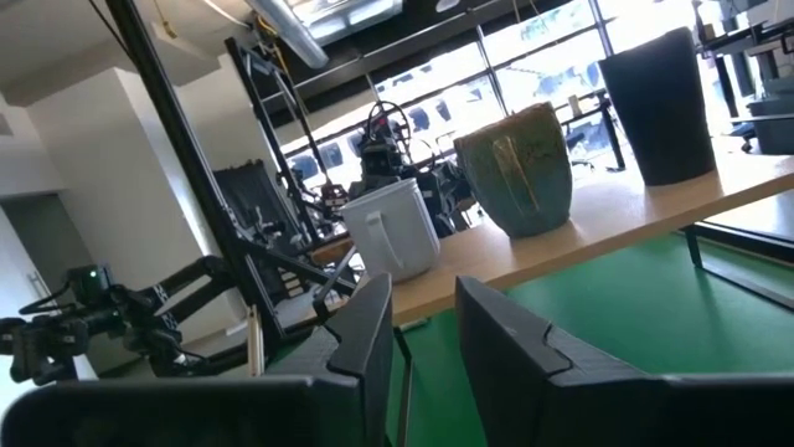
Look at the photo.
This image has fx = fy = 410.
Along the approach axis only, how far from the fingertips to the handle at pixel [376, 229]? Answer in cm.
27.5
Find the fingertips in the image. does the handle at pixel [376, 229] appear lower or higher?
higher
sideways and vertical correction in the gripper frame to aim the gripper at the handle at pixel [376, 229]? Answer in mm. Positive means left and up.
[31, -88]
